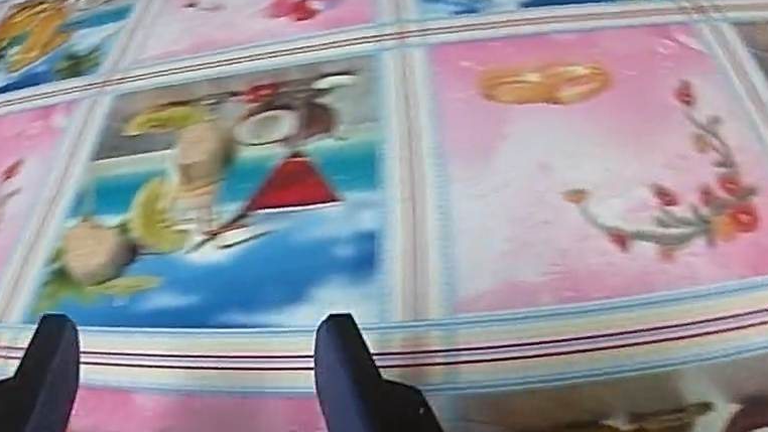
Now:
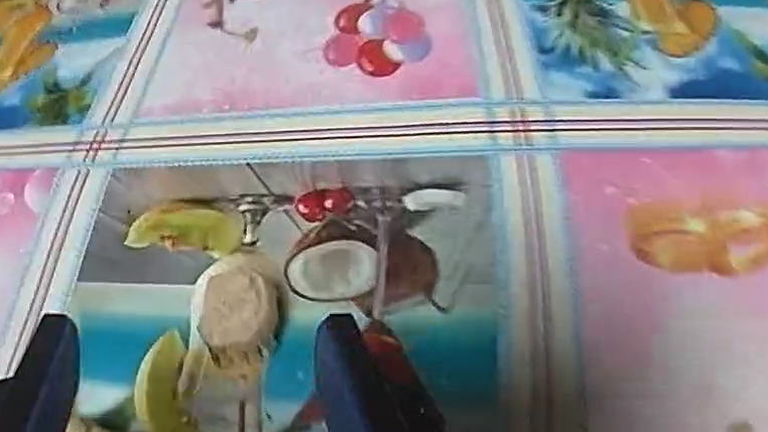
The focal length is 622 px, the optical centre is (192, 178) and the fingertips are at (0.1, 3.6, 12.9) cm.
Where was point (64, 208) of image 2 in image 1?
[81, 123]
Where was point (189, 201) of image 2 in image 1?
[170, 104]
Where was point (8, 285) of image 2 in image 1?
[41, 173]
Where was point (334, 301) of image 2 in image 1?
[265, 144]
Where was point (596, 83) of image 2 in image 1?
[462, 5]
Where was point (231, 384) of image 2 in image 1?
[195, 199]
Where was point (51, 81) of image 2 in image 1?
[70, 53]
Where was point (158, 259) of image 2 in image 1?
[147, 139]
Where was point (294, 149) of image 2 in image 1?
[243, 66]
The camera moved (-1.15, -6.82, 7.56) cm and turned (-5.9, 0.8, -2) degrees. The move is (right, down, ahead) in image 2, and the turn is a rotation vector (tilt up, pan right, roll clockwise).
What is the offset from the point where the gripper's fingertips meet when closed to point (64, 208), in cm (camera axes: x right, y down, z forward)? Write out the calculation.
Match in image 1: (81, 123)
Lens distortion: small
With the camera's turn undone = (81, 123) rotated by (5.9, -0.8, 2) degrees = (73, 53)
Parallax in y = 53 − 208 = -155 px
Pixels from centre = 53 − 178 = -125 px
Depth = (focal length × move down − pixels from centre × move ahead) / parallax = (622 × (-6.82) − (-125) × 7.56) / (-155) = (-4242.04 − (-945)) / (-155) = -3297.04 / (-155) = 21.3 cm
Right of the camera = (x − centre x) × depth / focal length = (64 − 192) × 21.3 / 622 = -4.4 cm
Down from the camera = (y − centre y) × depth / focal length = (208 − 178) × 21.3 / 622 = 1.0 cm
From the fingertips = (right, down, depth) − fingertips = (-4.4, 1.0, 21.3) − (0.1, 3.6, 12.9) = (-4.5, -2.6, 8.4) cm
Between the fingers? no
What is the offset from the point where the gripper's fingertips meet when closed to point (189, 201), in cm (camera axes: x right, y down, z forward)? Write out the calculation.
Match in image 1: (170, 104)
Lens distortion: small
With the camera's turn undone = (170, 104) rotated by (5.9, -0.8, 2) degrees = (165, 37)
Parallax in y = 37 − 201 = -164 px
Pixels from centre = 37 − 178 = -141 px
Depth = (focal length × move down − pixels from centre × move ahead) / parallax = (622 × (-6.82) − (-141) × 7.56) / (-164) = (-4242.04 − (-1065.96)) / (-164) = -3176.08 / (-164) = 19.4 cm
Right of the camera = (x − centre x) × depth / focal length = (189 − 192) × 19.4 / 622 = -0.1 cm
Down from the camera = (y − centre y) × depth / focal length = (201 − 178) × 19.4 / 622 = 0.7 cm
From the fingertips = (right, down, depth) − fingertips = (-0.1, 0.7, 19.4) − (0.1, 3.6, 12.9) = (-0.2, -2.9, 6.5) cm
Between the fingers? no
